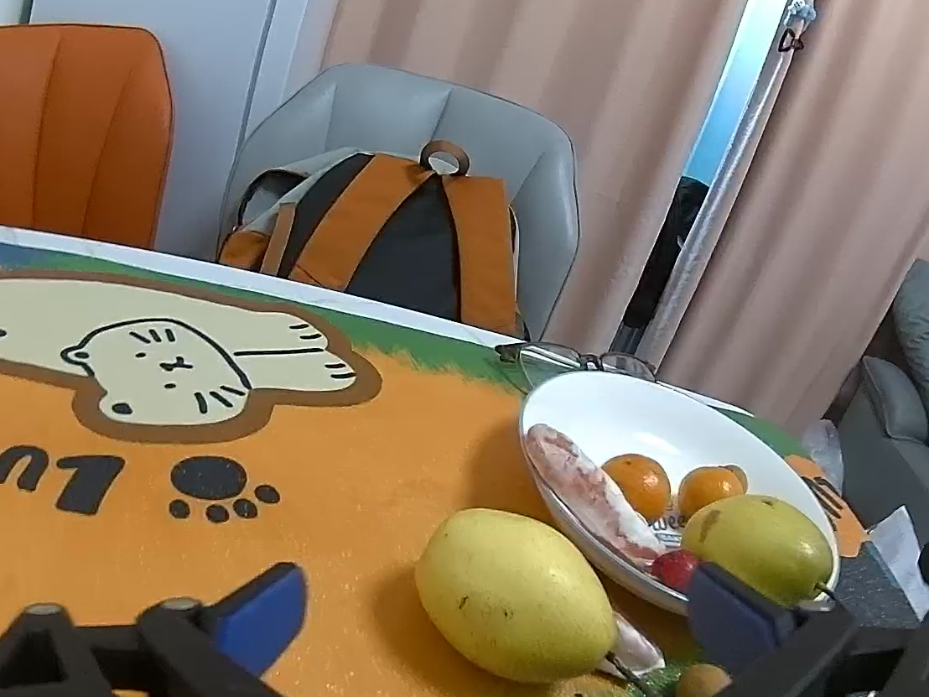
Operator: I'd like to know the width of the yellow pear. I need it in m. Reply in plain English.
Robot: To fit around the yellow pear, the fingers should spread 0.078 meters.
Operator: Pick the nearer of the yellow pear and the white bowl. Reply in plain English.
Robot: Of the yellow pear and the white bowl, the shallower in depth is the yellow pear.
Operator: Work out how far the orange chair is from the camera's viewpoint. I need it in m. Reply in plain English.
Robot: The orange chair appears at a camera distance of 0.701 meters.
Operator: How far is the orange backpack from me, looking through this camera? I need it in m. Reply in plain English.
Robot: From the lens, the orange backpack is about 0.687 meters away.
